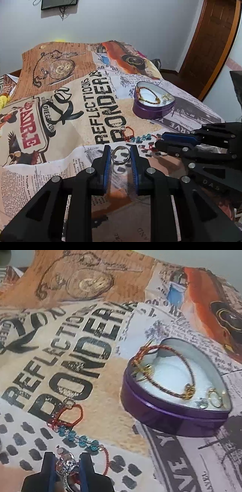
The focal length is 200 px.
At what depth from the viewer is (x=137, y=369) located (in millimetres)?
168

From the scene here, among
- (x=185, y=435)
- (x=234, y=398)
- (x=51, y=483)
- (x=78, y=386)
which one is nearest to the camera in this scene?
(x=51, y=483)

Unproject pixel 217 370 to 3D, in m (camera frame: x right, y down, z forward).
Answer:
(0.097, -0.005, 0.186)

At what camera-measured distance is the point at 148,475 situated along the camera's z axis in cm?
12.9

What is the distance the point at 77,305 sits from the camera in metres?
0.334

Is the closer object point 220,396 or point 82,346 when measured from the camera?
point 220,396

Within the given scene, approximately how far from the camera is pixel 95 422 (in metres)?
0.159

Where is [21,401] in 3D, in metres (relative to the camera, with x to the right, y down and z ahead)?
(-0.084, 0.024, 0.155)

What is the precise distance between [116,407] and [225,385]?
10.5cm

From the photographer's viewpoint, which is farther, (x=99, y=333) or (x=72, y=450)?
(x=99, y=333)

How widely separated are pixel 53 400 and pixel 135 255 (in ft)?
2.301

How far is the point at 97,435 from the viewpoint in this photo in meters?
0.150

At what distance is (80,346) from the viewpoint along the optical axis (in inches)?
9.06

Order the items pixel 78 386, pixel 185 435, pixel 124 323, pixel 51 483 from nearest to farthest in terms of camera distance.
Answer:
1. pixel 51 483
2. pixel 185 435
3. pixel 78 386
4. pixel 124 323

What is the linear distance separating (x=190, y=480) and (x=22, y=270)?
1021mm

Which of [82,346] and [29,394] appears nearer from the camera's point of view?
[29,394]

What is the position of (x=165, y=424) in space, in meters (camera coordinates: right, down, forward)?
(0.037, 0.041, 0.158)

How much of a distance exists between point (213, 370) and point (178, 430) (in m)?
0.074

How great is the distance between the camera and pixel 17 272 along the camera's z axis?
31.68 inches

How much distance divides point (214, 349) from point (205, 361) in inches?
3.14

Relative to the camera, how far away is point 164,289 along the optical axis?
0.505 metres

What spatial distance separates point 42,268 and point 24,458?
1.901 ft

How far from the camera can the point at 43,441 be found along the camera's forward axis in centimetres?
13.5
